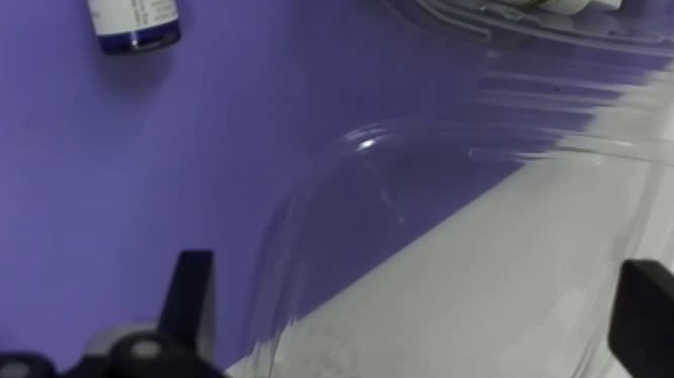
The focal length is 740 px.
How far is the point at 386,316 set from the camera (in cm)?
29.6

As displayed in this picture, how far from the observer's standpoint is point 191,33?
0.234 metres

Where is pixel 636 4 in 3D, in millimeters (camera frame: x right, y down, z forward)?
(119, -74, 308)

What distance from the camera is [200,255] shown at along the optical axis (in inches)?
5.92

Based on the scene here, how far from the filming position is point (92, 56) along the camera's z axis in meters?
0.223

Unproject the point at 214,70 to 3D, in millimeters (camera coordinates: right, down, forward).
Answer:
(-40, -39, 240)

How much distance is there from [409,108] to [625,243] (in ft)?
0.442

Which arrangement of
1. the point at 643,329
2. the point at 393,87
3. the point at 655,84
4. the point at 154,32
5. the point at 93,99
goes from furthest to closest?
the point at 655,84 > the point at 393,87 > the point at 93,99 > the point at 154,32 > the point at 643,329

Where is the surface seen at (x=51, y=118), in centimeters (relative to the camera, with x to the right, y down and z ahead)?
(-8.7, -2.2, 22.2)

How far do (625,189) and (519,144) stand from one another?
0.065 m

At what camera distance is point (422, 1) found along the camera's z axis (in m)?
0.258

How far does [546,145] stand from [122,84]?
0.172 meters

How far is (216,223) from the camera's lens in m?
0.254

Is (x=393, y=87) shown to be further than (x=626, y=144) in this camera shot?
No

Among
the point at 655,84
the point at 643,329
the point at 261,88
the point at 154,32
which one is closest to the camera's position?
the point at 643,329

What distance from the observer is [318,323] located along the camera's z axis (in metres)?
0.283

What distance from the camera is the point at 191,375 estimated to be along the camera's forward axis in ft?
0.351

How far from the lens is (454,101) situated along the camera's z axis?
284mm

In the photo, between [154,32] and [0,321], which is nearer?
[154,32]

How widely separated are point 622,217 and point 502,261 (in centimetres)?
6.4

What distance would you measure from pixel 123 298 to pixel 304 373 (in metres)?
0.079

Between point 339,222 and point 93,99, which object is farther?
point 339,222

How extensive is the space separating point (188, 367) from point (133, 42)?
120mm
